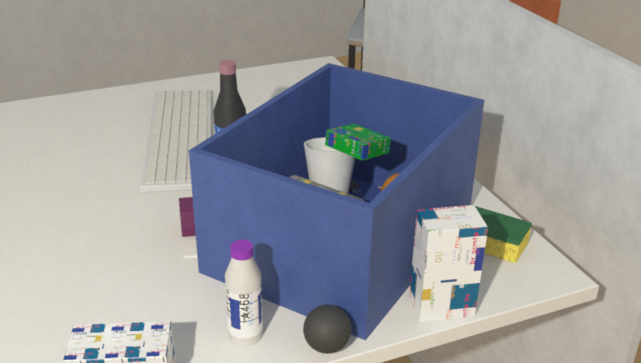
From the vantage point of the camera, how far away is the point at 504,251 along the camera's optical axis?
1264mm

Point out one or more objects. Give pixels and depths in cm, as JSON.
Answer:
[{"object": "box", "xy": [357, 141], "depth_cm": 121.4}, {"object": "bottle", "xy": [243, 296], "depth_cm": 104.2}, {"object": "ball", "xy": [326, 329], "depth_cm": 103.9}, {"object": "cup", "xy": [328, 165], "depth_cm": 125.7}]

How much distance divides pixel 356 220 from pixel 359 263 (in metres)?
0.067

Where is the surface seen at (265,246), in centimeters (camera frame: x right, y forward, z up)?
(-7.9, 112.4, -9.4)

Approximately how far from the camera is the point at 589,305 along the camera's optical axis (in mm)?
1400

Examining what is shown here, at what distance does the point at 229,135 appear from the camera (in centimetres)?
118.1

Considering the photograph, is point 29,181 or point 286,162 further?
point 29,181

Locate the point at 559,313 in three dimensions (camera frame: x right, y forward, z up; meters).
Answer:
(0.459, 1.487, -0.253)

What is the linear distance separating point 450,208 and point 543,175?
16.55 inches

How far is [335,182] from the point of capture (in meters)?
1.272

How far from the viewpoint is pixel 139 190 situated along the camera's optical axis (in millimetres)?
1447

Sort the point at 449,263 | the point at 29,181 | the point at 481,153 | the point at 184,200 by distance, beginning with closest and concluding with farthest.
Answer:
the point at 449,263 → the point at 184,200 → the point at 29,181 → the point at 481,153

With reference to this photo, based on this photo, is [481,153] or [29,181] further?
[481,153]

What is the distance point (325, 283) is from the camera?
1.094m

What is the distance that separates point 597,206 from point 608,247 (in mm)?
72

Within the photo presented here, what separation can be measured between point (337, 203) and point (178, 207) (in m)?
0.472

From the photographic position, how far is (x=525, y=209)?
1.528 meters

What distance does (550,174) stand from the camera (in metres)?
1.433
